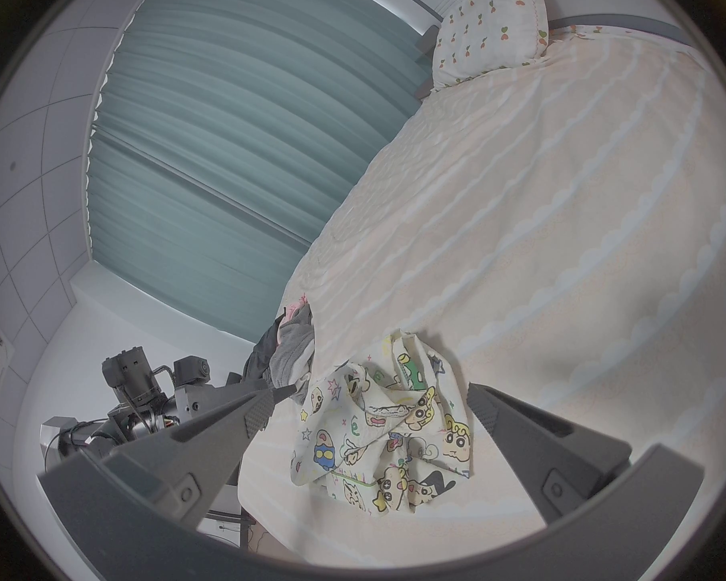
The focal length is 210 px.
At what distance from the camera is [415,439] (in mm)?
177

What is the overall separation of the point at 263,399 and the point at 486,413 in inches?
3.77

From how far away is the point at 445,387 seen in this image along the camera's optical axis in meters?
0.184

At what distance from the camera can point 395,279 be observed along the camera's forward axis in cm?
36.4

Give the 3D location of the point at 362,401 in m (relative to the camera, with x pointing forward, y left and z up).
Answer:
(0.201, 0.001, -0.115)

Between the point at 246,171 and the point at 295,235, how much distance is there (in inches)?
24.11

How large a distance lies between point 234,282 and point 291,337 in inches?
64.45

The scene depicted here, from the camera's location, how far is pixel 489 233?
0.752 feet

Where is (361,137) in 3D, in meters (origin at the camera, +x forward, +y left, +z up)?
(1.175, 0.012, 1.008)

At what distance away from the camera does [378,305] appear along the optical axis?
37.0cm

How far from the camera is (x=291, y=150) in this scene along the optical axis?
1186 mm

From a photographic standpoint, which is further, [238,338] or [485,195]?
[238,338]

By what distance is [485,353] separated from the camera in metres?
0.180

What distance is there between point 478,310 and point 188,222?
2.067 meters

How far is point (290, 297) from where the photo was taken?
3.914ft

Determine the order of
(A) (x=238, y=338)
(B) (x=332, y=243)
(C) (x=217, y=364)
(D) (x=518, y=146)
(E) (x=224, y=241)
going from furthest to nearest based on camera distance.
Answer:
(A) (x=238, y=338) > (C) (x=217, y=364) > (E) (x=224, y=241) > (B) (x=332, y=243) > (D) (x=518, y=146)

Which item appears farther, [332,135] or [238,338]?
[238,338]

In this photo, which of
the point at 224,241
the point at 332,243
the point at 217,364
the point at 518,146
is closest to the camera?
the point at 518,146

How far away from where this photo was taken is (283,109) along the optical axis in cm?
100.5

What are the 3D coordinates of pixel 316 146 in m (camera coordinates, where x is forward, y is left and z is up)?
(1.191, 0.311, 0.955)

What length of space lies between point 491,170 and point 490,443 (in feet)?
1.168

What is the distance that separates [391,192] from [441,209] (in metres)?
0.286
